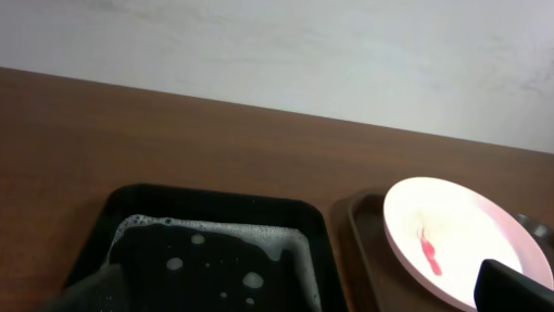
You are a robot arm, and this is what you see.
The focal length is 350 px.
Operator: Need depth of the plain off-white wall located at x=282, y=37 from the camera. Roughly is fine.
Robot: It's about 57 centimeters away.
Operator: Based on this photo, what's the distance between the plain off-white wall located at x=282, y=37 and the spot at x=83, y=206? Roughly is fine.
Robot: I get 38 centimeters.
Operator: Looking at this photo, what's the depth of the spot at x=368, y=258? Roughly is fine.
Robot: It's roughly 35 centimeters from the lens.
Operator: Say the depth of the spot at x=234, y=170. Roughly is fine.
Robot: I'd estimate 44 centimeters.
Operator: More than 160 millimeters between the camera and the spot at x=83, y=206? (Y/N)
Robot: Y
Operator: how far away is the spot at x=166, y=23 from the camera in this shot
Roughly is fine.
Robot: Approximately 55 centimeters.
